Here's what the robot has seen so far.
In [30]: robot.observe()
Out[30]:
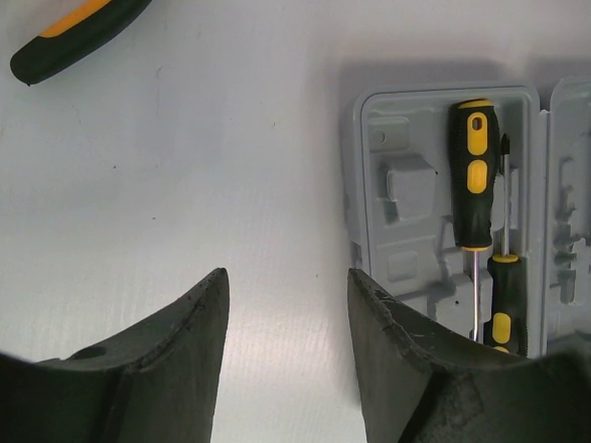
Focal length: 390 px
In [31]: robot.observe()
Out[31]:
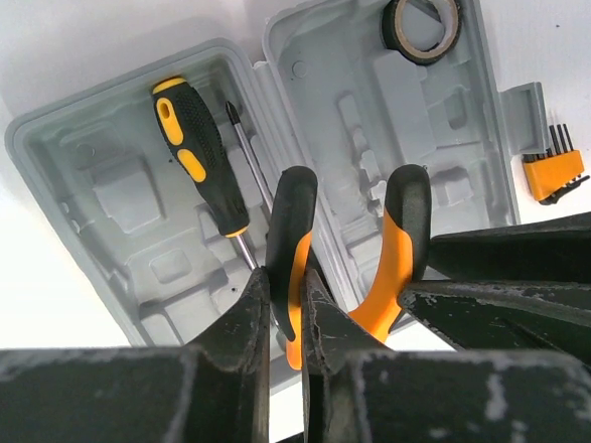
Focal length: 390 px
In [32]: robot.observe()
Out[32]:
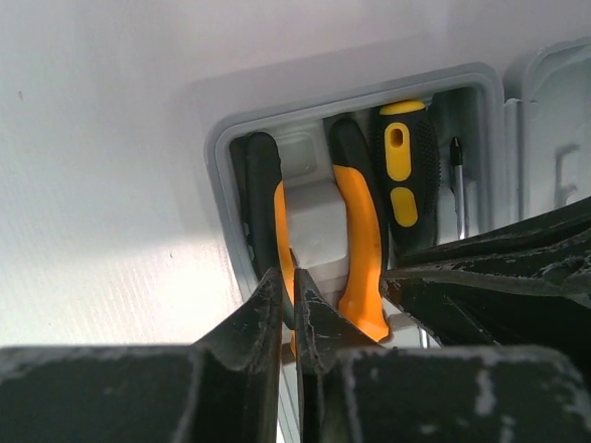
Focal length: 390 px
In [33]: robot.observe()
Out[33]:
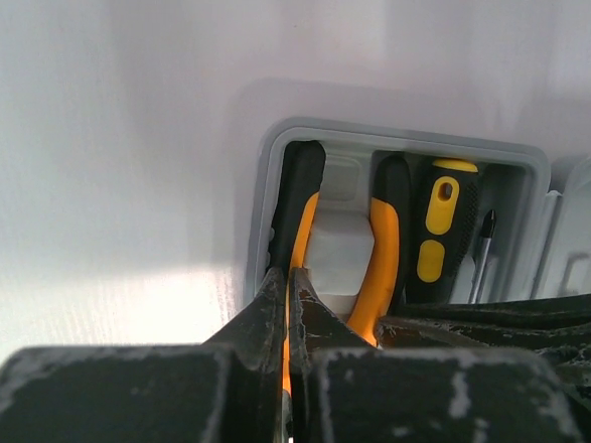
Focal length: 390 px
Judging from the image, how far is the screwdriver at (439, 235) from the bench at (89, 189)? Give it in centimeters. 13.2
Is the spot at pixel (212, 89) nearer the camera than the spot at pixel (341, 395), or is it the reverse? spot at pixel (341, 395)
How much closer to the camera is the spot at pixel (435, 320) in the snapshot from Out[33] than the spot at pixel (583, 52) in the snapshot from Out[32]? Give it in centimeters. 2.6
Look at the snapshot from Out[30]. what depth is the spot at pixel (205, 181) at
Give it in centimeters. 19.4
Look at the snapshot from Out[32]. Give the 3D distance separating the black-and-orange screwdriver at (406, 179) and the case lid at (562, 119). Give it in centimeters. 8.4
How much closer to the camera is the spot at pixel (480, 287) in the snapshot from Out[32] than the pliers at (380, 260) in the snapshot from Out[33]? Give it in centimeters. 4.4
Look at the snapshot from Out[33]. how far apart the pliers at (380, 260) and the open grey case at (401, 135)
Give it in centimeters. 4.8
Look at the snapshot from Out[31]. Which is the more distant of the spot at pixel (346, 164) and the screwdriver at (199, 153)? spot at pixel (346, 164)
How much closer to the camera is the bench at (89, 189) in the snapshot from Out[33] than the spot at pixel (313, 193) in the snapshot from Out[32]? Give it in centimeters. 2.6
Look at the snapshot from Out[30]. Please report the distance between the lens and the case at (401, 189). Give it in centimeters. 21.0
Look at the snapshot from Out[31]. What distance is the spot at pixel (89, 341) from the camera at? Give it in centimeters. 23.2
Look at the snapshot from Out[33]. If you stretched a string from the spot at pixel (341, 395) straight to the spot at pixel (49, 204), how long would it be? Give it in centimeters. 14.5
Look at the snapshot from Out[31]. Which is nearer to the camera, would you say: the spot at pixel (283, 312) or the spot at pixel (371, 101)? spot at pixel (283, 312)
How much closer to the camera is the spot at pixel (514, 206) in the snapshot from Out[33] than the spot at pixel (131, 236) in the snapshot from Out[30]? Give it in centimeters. 2.7
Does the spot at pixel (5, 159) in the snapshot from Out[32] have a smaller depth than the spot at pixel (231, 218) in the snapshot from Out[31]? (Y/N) Y
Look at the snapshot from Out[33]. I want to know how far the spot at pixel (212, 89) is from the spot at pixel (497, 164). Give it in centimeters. 11.6
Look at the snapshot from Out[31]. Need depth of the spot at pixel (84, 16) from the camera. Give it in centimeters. 19.1
